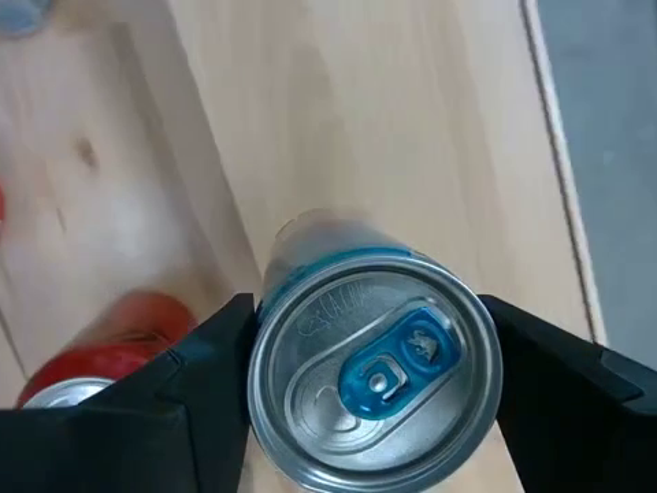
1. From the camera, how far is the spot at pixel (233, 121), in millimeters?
around 241mm
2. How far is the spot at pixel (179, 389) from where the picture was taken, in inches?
around 2.5in
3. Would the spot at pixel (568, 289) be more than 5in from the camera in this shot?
yep
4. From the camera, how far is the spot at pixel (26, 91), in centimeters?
around 26.3cm
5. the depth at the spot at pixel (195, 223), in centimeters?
around 28.8cm
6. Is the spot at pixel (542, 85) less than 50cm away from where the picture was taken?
yep
